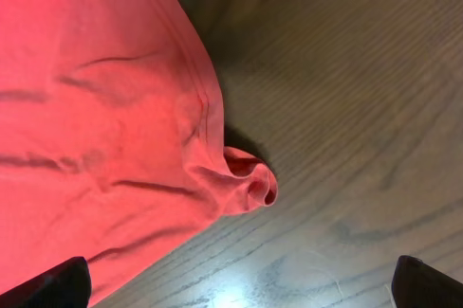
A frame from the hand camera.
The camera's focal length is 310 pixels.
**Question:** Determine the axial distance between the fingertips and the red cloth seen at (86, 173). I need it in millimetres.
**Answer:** Around 156 mm.

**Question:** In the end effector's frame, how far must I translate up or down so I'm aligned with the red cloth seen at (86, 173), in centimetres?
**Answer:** Down: 3.7 cm.

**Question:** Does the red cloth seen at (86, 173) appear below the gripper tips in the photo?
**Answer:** No.

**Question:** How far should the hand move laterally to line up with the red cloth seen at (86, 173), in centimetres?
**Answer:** Left: 12.7 cm.

